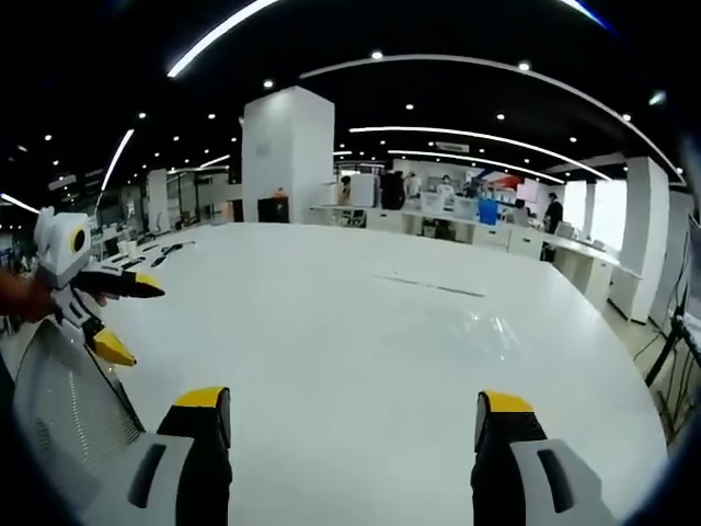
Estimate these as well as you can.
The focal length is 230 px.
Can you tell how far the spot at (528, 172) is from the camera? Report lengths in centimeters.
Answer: It's about 442.4 centimeters away.
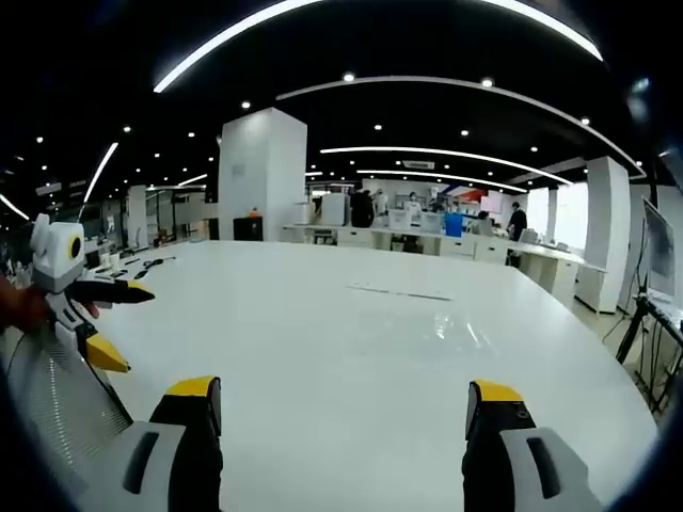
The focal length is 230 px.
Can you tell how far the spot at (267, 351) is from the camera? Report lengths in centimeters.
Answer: It's about 33.4 centimeters away.
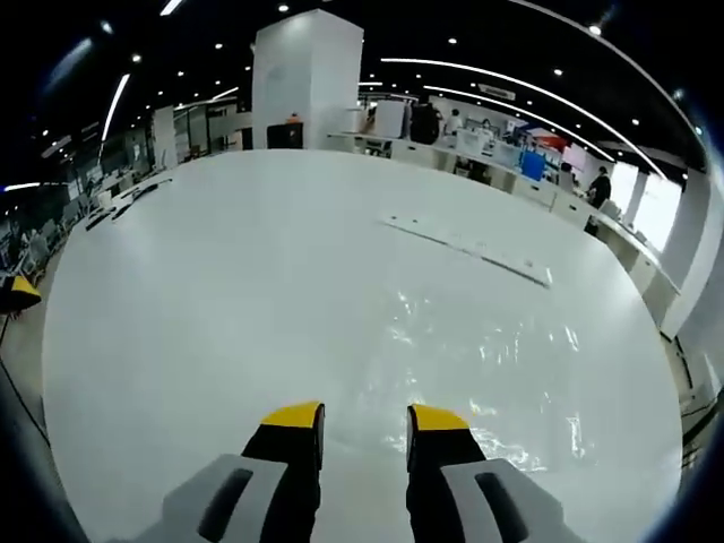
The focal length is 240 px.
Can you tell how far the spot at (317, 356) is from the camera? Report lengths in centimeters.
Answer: It's about 18.4 centimeters away.
